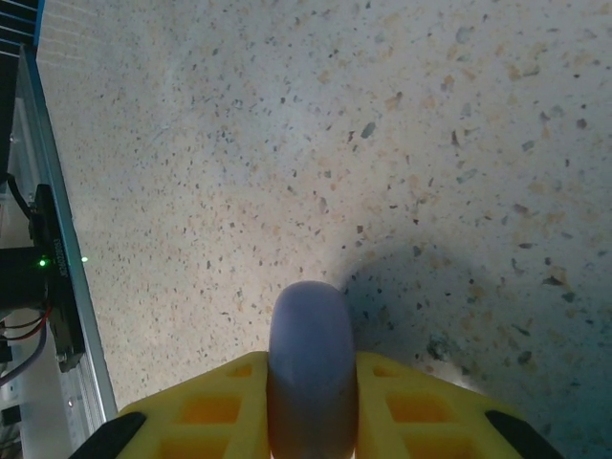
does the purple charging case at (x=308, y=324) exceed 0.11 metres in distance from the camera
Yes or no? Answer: no
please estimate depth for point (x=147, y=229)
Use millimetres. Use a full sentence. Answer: The depth of point (x=147, y=229) is 229 millimetres.
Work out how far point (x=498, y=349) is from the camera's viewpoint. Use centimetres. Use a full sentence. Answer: Point (x=498, y=349) lies at roughly 8.8 centimetres from the camera.
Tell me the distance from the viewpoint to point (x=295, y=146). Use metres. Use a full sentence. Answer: In camera coordinates, point (x=295, y=146) has a depth of 0.133 metres.
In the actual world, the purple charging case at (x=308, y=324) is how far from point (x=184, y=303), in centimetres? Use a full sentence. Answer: The actual distance between the purple charging case at (x=308, y=324) and point (x=184, y=303) is close to 13.6 centimetres.
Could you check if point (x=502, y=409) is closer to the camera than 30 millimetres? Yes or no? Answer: no
